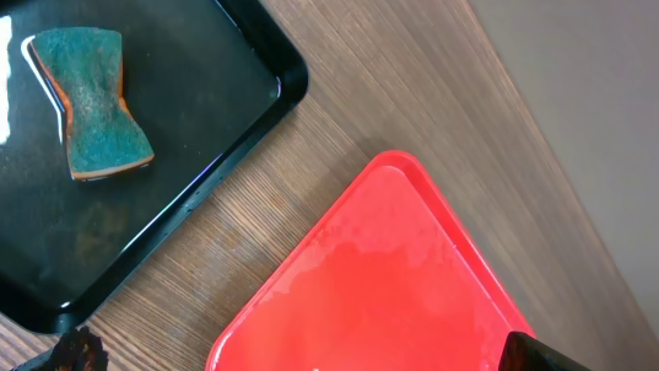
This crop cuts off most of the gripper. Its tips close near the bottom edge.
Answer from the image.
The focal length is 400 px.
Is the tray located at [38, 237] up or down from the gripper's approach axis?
Down
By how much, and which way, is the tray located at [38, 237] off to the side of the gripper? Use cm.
Left: 18.0cm
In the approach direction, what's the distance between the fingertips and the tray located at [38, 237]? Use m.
Roughly 0.163m
